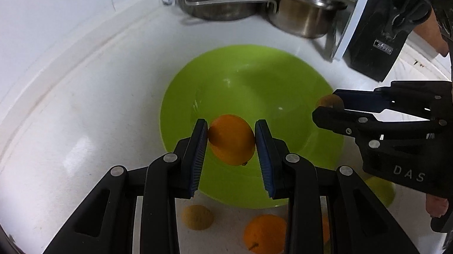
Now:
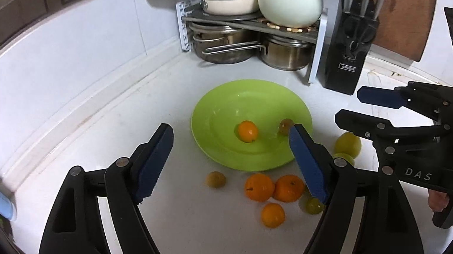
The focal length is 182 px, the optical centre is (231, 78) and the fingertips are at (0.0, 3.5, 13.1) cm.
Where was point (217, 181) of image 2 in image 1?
[199, 220]
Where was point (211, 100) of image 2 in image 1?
[194, 76]
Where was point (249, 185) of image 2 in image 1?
[252, 237]
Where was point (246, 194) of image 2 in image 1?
[247, 249]
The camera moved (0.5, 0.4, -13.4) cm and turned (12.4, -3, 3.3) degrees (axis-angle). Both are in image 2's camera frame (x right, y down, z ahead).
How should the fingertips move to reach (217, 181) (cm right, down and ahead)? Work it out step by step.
In image 1: (199, 220)
Lens distortion: too large to triangulate
Depth by eye ≈ 22.2 cm
Right of the camera ≈ -2.0 cm
Down from the camera ≈ 14.3 cm
Offset = (right, down, depth) - fingertips = (-2.0, 14.3, 22.2) - (0.0, 3.5, 13.1) = (-2.0, 10.8, 9.1) cm
Between the fingers? no
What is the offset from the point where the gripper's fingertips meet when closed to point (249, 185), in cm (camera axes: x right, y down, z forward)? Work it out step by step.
In image 1: (252, 237)
Lens distortion: too large to triangulate
Depth by eye ≈ 20.6 cm
Right of the camera ≈ 2.3 cm
Down from the camera ≈ 13.9 cm
Offset = (right, down, depth) - fingertips = (2.3, 13.9, 20.6) - (0.0, 3.5, 13.1) = (2.3, 10.4, 7.5) cm
Between the fingers? no
